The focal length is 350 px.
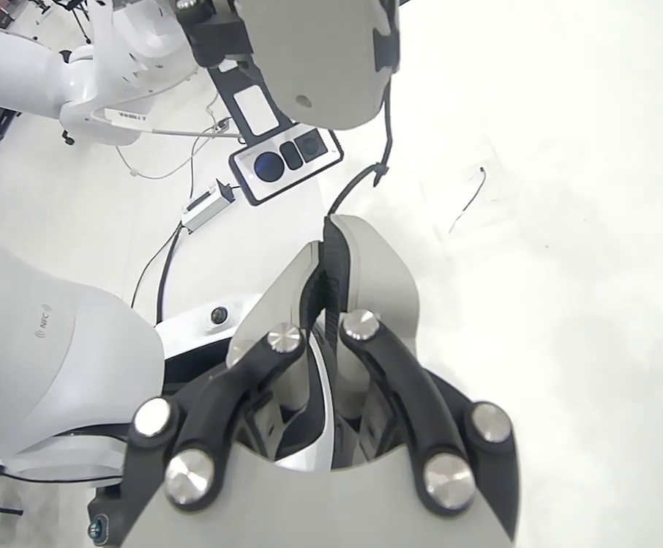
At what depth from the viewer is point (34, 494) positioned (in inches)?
59.84

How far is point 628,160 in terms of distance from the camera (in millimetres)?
372

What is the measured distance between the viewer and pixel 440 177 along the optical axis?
45.4cm

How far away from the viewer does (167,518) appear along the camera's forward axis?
0.058 m

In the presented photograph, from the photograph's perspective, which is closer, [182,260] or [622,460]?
[622,460]

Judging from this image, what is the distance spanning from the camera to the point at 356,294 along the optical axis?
0.103m

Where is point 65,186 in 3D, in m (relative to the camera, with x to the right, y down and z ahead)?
(-2.031, -0.665, 2.518)

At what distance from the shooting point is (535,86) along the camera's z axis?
17.66 inches

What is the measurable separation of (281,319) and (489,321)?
328 mm

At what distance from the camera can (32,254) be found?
2309mm

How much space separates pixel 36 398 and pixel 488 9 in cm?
82.1

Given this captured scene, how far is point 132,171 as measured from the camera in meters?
2.130

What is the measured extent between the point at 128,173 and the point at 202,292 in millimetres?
1254

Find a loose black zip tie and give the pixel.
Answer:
(469,204)

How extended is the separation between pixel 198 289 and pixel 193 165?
81.1 cm

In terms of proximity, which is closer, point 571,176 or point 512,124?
point 571,176

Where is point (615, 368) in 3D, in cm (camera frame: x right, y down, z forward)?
(24.8, 8.1, 31.7)

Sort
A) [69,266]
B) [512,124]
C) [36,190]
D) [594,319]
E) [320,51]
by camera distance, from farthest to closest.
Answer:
[36,190], [69,266], [512,124], [594,319], [320,51]
